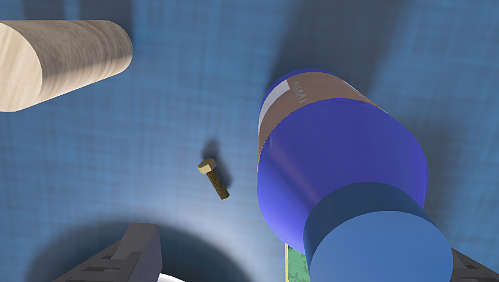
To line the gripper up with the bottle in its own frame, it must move 3.3 centimeters up.
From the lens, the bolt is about 19.7 centimeters away.
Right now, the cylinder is 9.8 centimeters from the gripper tips.
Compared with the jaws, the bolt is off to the left.
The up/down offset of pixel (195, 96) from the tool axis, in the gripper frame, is 2.8 centimeters up.
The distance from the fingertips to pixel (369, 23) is 12.3 centimeters.
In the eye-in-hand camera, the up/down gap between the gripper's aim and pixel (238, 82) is 3.5 centimeters up.
